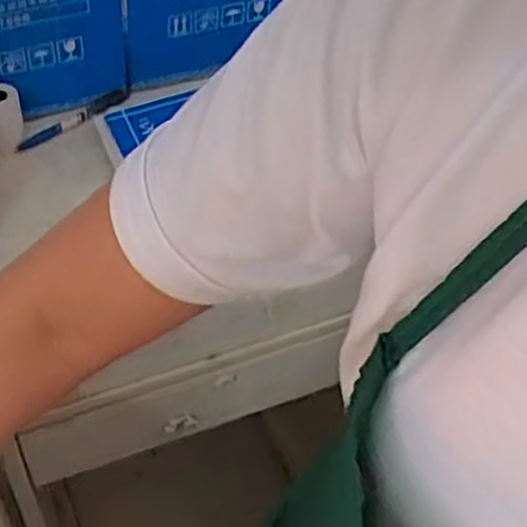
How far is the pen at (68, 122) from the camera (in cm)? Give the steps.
Opposite edges: (16, 150), (128, 90)
Physical span across the view ≈ 12.2 cm
Apparent span = √((128 − 16)² + (150 − 90)²) = 127 px
Focal length ≈ 770 px
Distance from the camera = focal length × physical span / apparent span = 770 × 12.2 / 127 = 74.0 cm
